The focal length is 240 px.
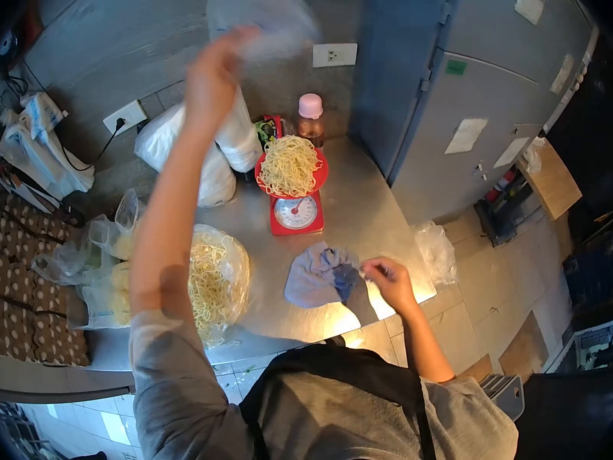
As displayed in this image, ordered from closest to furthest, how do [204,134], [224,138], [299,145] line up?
1. [204,134]
2. [299,145]
3. [224,138]

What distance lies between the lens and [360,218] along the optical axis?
64.5 centimetres

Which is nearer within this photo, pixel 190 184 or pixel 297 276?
pixel 190 184

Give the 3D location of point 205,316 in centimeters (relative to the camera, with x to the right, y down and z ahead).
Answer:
(-22.0, 18.7, 45.4)

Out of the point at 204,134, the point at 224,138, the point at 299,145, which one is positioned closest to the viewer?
the point at 204,134

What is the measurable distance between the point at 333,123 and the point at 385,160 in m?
0.213

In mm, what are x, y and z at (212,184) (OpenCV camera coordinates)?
(-251, -124, 589)

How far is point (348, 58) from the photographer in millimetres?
496

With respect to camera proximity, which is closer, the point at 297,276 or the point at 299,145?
the point at 299,145

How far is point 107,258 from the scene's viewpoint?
0.517 metres

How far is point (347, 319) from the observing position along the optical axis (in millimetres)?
533

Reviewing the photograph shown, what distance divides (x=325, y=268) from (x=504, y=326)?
1543mm

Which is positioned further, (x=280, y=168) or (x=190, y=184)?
(x=280, y=168)

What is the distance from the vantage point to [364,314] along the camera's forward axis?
541 mm

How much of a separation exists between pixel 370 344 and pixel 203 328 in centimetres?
111.7

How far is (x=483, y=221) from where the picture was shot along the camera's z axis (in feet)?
4.736

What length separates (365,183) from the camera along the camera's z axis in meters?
0.691

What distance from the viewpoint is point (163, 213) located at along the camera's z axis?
0.213 m

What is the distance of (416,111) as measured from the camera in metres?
0.467

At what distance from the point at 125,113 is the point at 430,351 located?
856 mm

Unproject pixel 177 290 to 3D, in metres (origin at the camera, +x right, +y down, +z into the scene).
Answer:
(-0.151, 0.069, 0.238)

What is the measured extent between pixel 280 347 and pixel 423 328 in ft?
1.113

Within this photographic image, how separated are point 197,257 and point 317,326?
0.330 meters
